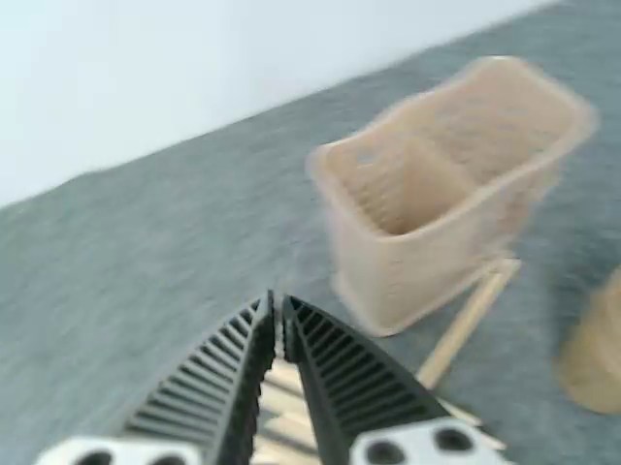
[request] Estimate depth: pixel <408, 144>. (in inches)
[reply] Approximately 10.9 inches.
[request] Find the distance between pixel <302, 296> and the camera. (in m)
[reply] Approximately 0.374 meters.
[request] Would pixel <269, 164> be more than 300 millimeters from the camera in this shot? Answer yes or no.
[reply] Yes.
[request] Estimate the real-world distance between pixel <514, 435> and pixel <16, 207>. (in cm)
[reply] Approximately 50.9 centimeters.
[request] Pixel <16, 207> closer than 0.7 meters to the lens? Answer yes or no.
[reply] Yes.
